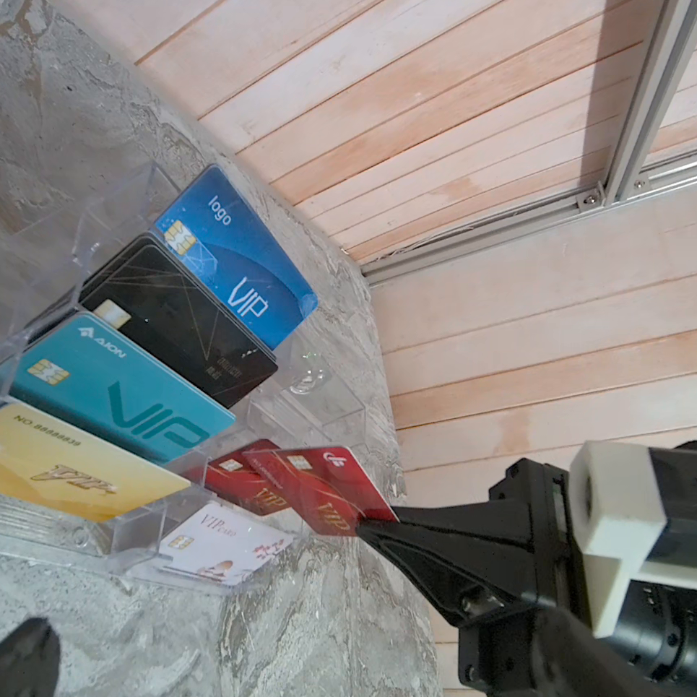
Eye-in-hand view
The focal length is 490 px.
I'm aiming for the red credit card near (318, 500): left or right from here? right
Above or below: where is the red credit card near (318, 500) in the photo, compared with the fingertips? above
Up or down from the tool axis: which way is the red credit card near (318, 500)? down
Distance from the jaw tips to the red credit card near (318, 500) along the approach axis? 13.2 cm
